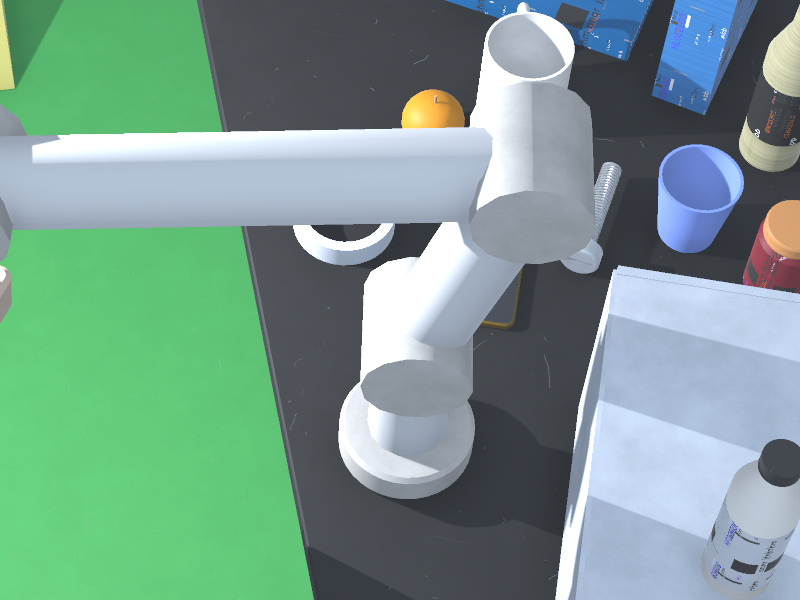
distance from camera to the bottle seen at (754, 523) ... 1.4 m.
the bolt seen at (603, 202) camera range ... 1.9 m.
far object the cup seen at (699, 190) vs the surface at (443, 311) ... The cup seen at (699, 190).
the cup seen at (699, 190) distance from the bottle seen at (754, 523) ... 0.6 m.
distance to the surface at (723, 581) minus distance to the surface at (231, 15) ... -0.6 m.
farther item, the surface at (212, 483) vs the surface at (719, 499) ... The surface at (212, 483).
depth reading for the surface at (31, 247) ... 2.9 m.
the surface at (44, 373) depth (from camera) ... 2.8 m.
